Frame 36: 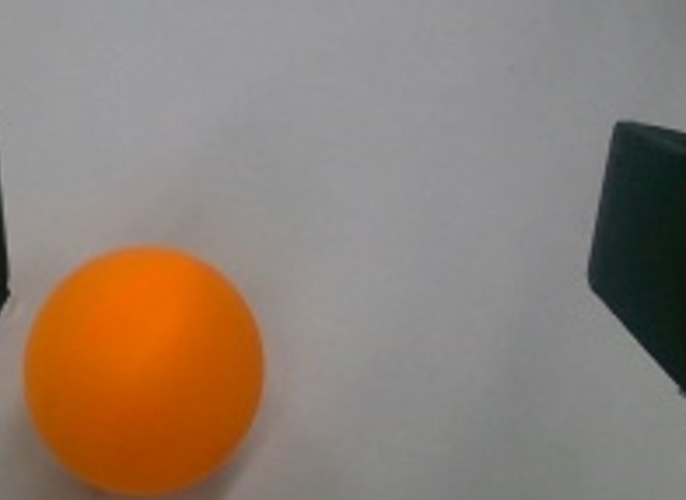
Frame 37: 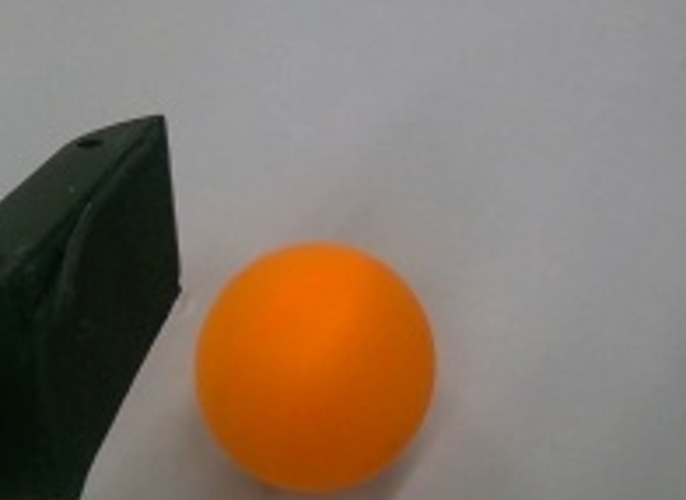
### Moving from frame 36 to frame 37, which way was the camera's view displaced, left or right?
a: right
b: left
b

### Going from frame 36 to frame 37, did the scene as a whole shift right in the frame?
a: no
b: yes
b

